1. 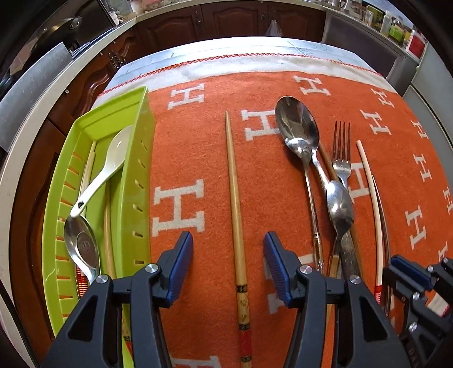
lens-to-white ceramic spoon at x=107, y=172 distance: 0.139 m
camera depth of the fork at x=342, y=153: 0.144 m
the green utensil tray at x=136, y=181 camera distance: 0.124 m
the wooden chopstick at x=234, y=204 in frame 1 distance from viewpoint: 0.135 m
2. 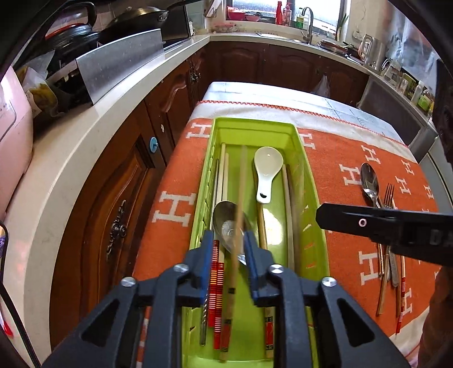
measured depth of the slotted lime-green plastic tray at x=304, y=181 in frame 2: 0.185 m
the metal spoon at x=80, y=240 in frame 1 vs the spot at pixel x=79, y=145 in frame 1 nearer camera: the metal spoon at x=80, y=240 in frame 1
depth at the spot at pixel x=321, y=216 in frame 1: 0.126 m
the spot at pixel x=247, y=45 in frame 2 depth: 0.735 m
